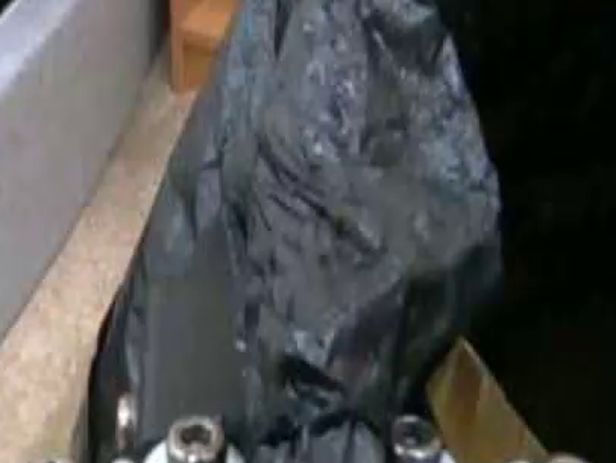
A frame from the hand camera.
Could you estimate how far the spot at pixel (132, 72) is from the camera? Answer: 0.798m
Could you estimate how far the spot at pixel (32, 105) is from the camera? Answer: 0.590m
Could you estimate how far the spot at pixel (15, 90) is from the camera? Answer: 0.559m
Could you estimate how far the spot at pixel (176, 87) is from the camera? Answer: 0.872m
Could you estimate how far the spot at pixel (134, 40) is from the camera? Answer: 0.791m
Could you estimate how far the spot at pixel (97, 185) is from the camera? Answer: 0.755m
